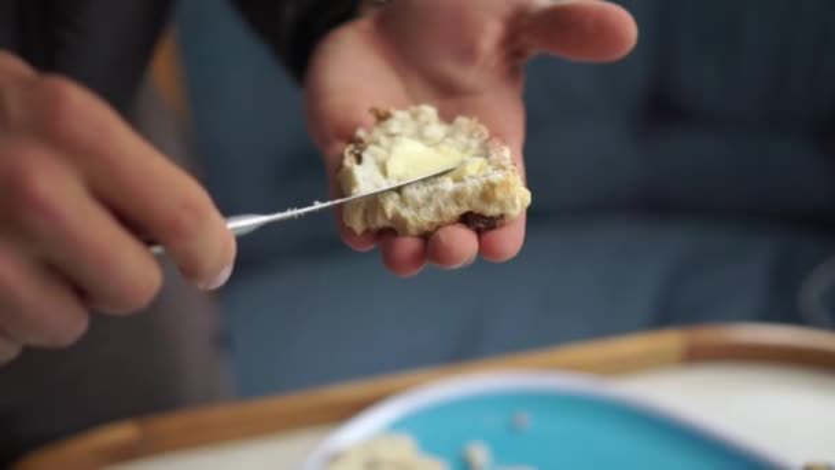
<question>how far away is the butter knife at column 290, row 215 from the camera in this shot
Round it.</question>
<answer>22 in</answer>
